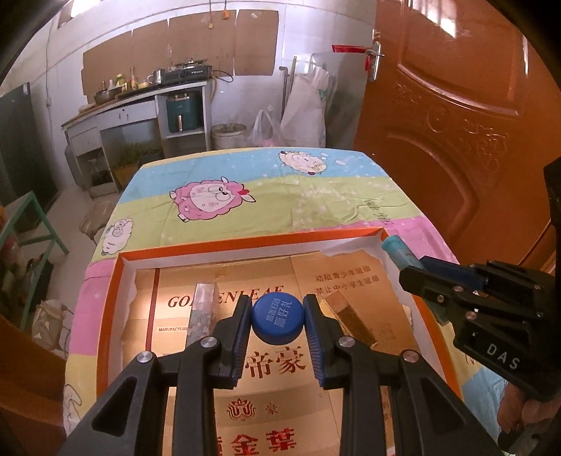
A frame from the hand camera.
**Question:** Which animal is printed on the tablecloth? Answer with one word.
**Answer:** Sheep

**Question:** What's the range from the camera to the sheep-pattern cloth at column 281, row 196 (cm)?
**Answer:** 31.3

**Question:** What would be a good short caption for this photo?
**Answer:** Robot gripper holding a blue cap

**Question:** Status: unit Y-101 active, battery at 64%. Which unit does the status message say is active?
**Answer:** Y-101

**Question:** The blue bottle cap at column 278, row 318 is how far from the camera (cm)?
**Answer:** 10.8

**Question:** Is the point at column 140, row 105 nearer the camera than the orange-rimmed box at column 116, row 281, or is it the reverse?
**Answer:** orange-rimmed box

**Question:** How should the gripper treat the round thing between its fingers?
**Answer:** Keep a steady, gentle grip so it doesn't slip out.

